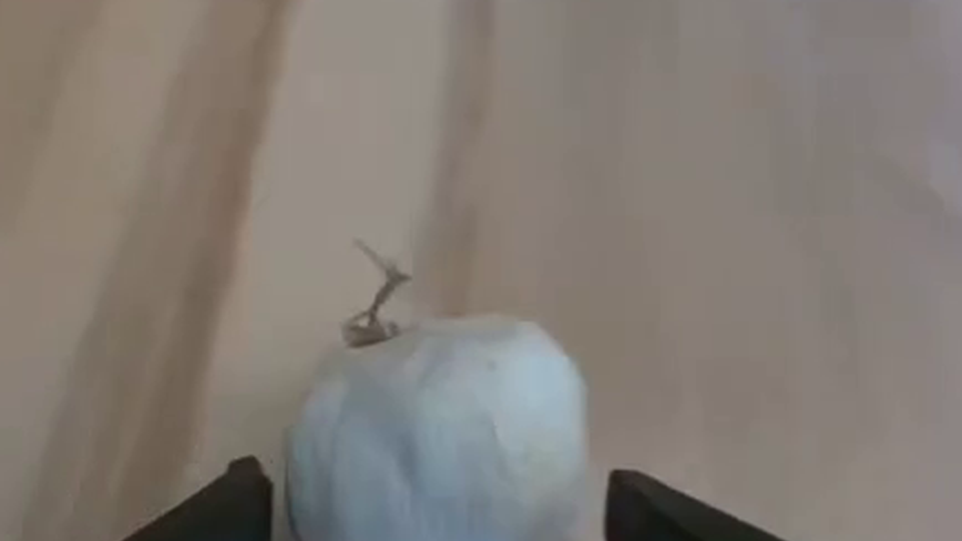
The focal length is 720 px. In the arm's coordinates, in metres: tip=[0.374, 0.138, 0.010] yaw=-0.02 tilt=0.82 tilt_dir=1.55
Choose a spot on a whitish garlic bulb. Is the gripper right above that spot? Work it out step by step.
Whitish garlic bulb: at (437, 451)
Where the gripper would land: (451, 494)
Offset right in the image ~ -0.004 m
Offset up in the image ~ 0.001 m
Image right, in the arm's axes = (cos(yaw), sin(yaw)) = (cos(-0.02), sin(-0.02)) = (1.000, -0.020)
Image up, in the arm's axes = (-sin(yaw), cos(yaw)) = (0.020, 1.000)
Move = offset right * image right + offset up * image up = -0.004 * (1.000, -0.020) + 0.001 * (0.020, 1.000) = (-0.004, 0.001) m
New position = tip + move = (0.374, 0.138) + (-0.004, 0.001) = (0.370, 0.139) m
Distance to move = sqrt((-0.004)**2 + 0.001**2) = 0.004 m
Lined up (within 0.02 m)? 0.004 < 0.02, so yes
